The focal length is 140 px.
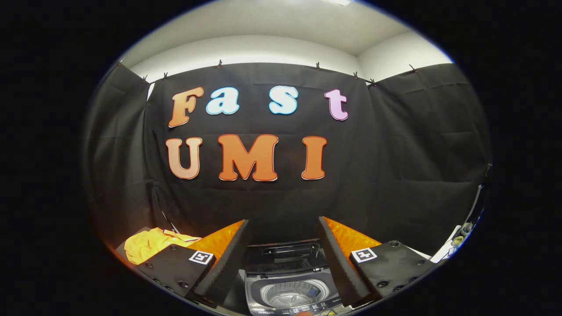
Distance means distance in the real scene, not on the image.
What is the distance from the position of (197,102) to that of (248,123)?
43.6 centimetres

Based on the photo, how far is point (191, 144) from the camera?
0.773 metres

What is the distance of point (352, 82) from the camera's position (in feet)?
3.286

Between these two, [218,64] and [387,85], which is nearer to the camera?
[218,64]

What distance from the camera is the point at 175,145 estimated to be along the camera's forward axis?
751 mm

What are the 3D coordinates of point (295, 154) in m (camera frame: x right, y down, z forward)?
(0.065, -0.050, 0.903)

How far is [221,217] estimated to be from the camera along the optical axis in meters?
0.861

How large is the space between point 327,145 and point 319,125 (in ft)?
0.566

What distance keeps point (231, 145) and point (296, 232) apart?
853mm

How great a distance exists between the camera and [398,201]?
85.3 cm

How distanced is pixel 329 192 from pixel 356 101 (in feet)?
2.947

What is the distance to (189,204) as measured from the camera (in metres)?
0.824

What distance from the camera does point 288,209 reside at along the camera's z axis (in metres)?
0.916

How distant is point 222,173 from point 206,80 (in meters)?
0.799

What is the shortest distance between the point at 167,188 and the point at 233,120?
2.598 ft

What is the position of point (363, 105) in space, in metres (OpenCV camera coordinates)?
(0.696, -0.568, 1.015)

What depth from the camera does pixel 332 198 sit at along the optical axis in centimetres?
96.1

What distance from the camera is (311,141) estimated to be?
0.916 meters

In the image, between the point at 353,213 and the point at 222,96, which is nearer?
the point at 222,96

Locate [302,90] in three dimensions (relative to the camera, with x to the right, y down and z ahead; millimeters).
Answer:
(128, -589, 899)

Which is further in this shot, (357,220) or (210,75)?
(357,220)
